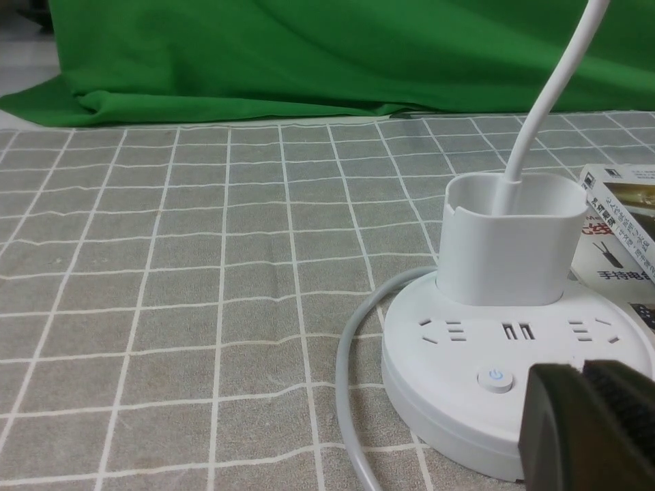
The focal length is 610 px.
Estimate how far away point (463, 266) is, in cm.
31.7
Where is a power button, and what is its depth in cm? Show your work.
Location: (495, 379)
Edges: (478, 373), (511, 387)
Apparent span = √((511 − 478)² + (387 − 373)²) = 36 px
Physical span ≈ 1.6 cm
Distance from the camera = focal length × physical span ÷ apparent span = 610 × 1.6 ÷ 36 = 27.1 cm
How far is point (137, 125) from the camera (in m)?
0.60
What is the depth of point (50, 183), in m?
0.50
